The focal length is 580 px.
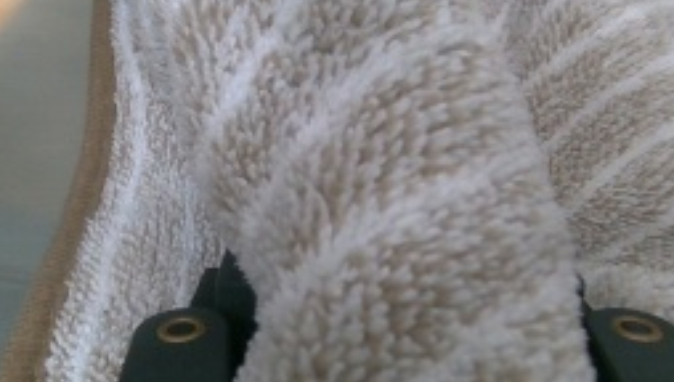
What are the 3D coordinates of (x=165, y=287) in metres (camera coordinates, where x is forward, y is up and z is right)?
(0.098, -0.017, -0.029)

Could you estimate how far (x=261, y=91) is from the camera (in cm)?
8.0

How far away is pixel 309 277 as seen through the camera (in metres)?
0.07

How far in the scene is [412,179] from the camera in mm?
69

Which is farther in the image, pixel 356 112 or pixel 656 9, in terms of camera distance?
pixel 656 9

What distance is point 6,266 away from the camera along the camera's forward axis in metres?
0.10

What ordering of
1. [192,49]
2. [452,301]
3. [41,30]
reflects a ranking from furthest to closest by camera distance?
1. [41,30]
2. [192,49]
3. [452,301]

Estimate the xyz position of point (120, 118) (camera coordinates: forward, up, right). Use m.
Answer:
(0.119, 0.015, -0.045)

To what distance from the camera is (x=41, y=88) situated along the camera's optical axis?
5.62 inches

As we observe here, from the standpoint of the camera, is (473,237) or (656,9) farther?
(656,9)

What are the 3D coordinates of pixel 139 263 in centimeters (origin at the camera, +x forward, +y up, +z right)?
(10.0, -1.3, -3.5)

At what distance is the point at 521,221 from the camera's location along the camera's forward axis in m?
0.07

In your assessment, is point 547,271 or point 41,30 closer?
point 547,271

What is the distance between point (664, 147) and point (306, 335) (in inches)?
3.91

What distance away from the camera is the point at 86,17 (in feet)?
0.53

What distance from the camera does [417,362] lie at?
0.06 m

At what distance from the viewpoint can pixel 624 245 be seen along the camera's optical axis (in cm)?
11.6

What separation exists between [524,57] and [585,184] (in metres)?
0.04

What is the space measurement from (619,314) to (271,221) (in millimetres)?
48

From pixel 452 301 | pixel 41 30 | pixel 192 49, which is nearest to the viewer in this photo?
pixel 452 301

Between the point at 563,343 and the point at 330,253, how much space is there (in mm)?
28

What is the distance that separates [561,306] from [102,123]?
0.10 metres

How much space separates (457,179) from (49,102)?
4.38 inches
